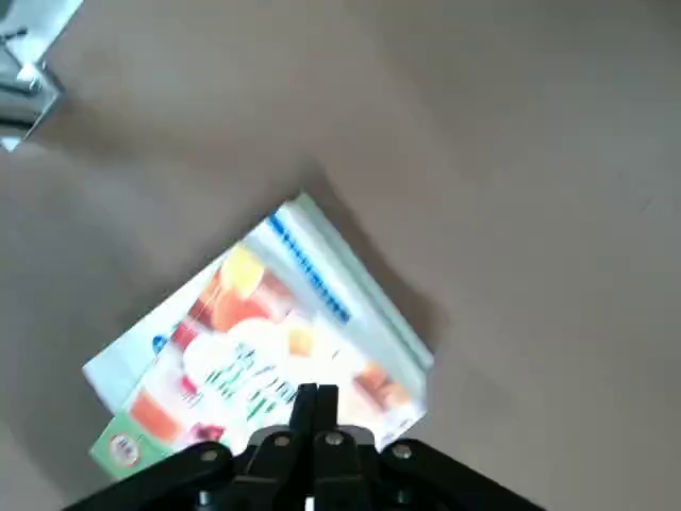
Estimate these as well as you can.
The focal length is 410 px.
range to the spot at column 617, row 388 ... 303 millimeters.
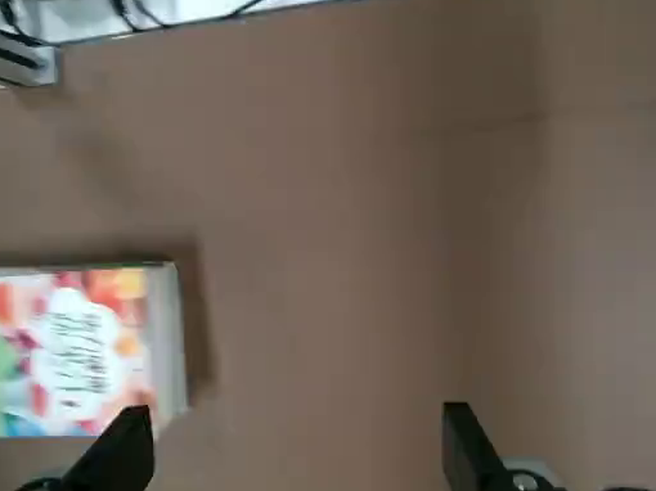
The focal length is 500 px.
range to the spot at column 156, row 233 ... 543 millimeters.
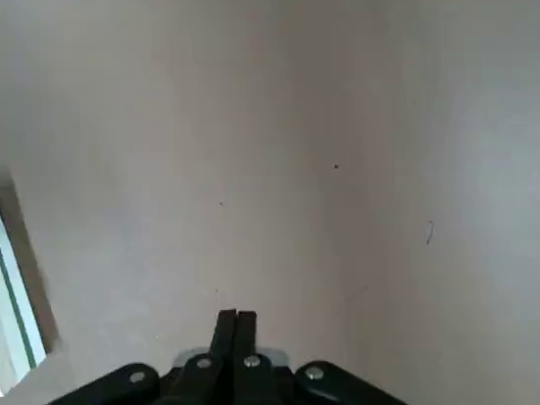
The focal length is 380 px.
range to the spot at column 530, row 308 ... 326 millimeters.
